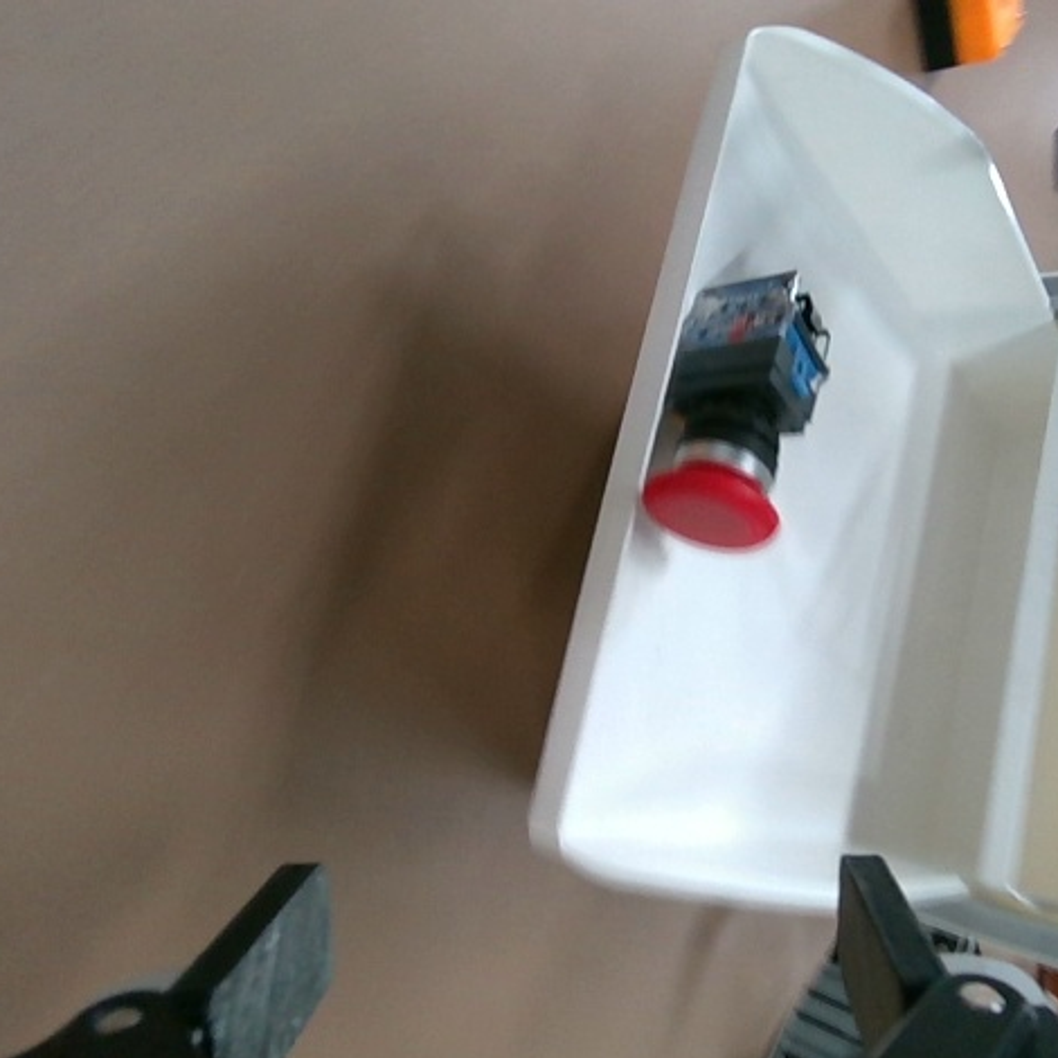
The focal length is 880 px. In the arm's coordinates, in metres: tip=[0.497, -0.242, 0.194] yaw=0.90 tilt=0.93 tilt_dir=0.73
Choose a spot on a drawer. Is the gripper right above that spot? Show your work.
Drawer: at (818, 676)
Where the gripper would land: (123, 667)
Error right in the image: about 0.206 m
Error up in the image: about -0.036 m
Image right, in the arm's axes = (cos(yaw), sin(yaw)) = (cos(0.90), sin(0.90)) = (0.622, 0.783)
Image up, in the arm's axes = (-sin(yaw), cos(yaw)) = (-0.783, 0.622)
Move = error right * image right + error up * image up = 0.206 * (0.622, 0.783) + (-0.036) * (-0.783, 0.622) = (0.156, 0.139) m
Target = tip + move = (0.497, -0.242) + (0.156, 0.139) = (0.653, -0.103) m
Distance to move = sqrt(0.156^2 + 0.139^2) = 0.209 m
Lined up (within 0.02 m)? 0.209 >= 0.02, so no
